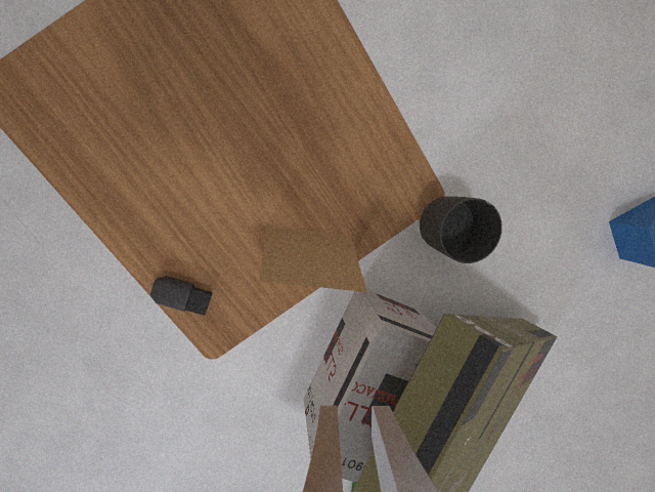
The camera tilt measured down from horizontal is 76°.
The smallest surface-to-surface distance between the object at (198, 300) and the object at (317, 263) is 49 mm.
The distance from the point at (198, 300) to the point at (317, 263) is 103 mm.
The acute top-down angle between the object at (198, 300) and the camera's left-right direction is 21°.
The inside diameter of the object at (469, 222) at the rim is 47 mm.
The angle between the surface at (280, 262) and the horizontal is 71°.
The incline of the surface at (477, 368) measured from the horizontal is 52°.
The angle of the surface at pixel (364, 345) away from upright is 0°.
